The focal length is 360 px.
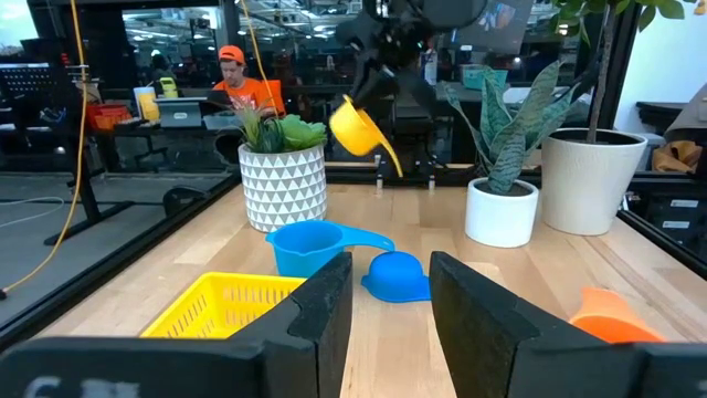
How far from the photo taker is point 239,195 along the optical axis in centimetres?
73.4

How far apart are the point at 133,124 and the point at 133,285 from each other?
1950 mm

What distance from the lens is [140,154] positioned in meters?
3.550

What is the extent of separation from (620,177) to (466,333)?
53.5cm

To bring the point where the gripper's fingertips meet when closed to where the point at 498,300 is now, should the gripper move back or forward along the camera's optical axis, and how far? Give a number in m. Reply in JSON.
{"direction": "back", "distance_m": 0.037}

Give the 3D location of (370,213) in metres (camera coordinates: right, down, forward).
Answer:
(0.024, 0.019, 0.627)

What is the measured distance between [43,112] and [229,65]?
1105mm

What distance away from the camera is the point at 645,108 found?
206.7 cm

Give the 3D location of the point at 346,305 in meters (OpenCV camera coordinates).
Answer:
(-0.002, 0.024, 0.085)

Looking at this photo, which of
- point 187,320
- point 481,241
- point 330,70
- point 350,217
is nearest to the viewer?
point 187,320

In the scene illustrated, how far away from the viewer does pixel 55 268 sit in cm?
199.4

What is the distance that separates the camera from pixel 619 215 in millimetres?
600

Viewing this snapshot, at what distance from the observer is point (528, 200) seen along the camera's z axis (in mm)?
482

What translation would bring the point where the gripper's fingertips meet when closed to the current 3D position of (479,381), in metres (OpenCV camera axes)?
(0.015, 0.017, -0.037)

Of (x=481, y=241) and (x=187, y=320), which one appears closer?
(x=187, y=320)

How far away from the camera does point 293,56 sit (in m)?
3.197

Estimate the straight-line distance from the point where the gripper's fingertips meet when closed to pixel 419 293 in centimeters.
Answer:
30.3

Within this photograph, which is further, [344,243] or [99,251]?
[99,251]

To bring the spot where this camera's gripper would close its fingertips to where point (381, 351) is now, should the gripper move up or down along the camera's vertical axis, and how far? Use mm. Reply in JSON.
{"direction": "down", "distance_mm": 114}

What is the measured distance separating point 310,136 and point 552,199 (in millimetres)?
378

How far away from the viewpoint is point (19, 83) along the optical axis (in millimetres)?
2014

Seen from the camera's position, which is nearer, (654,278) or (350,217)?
(654,278)

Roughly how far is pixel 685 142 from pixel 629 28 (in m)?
0.974

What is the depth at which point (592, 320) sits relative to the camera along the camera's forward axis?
306 mm

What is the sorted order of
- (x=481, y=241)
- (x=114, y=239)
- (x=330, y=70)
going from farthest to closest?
1. (x=330, y=70)
2. (x=114, y=239)
3. (x=481, y=241)

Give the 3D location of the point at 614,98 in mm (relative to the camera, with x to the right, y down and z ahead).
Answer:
(470, -189, 645)

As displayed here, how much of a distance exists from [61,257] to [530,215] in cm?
260.3
